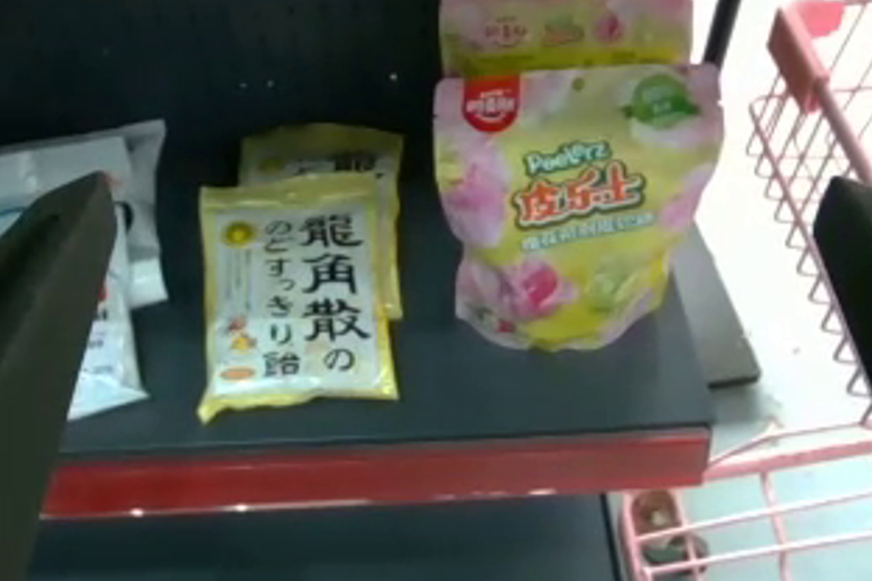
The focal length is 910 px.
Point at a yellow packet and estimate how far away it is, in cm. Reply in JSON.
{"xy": [292, 236], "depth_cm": 67.1}
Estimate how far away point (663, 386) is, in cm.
63.6
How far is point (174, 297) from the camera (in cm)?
67.7
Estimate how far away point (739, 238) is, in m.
1.342
